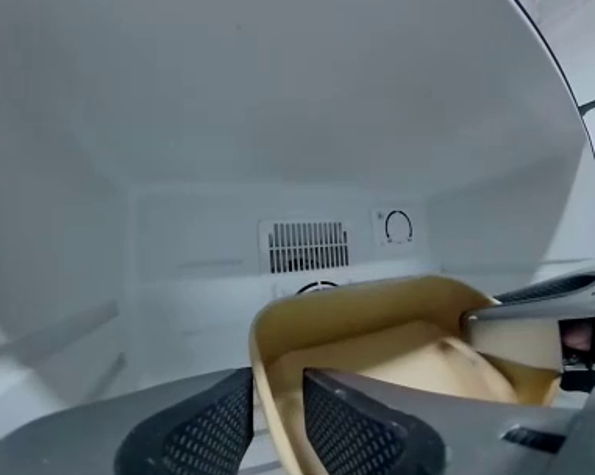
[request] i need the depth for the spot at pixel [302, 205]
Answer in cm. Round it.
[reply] Close to 23 centimetres.
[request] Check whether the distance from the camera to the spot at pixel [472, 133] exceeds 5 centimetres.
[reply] yes
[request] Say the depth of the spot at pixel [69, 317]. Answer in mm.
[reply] I'd estimate 83 millimetres.
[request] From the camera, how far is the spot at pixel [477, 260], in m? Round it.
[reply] Approximately 0.23 metres.
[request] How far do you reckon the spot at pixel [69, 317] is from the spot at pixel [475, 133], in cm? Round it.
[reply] About 26 centimetres apart.
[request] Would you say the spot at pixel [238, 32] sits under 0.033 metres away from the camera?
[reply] no
